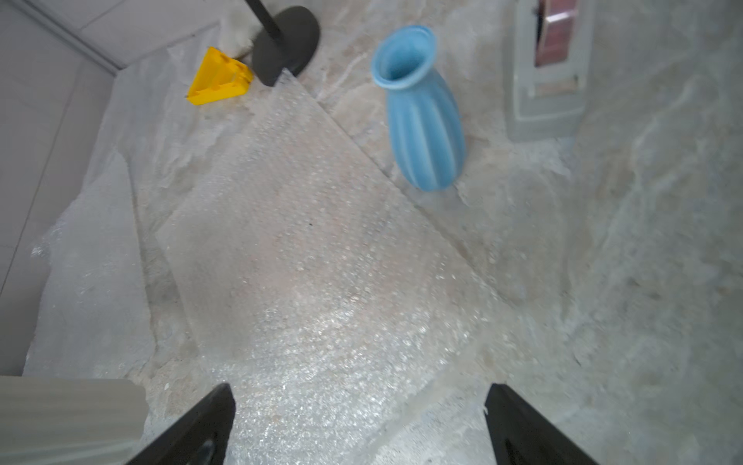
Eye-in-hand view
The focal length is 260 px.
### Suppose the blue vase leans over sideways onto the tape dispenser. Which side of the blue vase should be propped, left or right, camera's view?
right

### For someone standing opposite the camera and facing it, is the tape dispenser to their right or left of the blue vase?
left

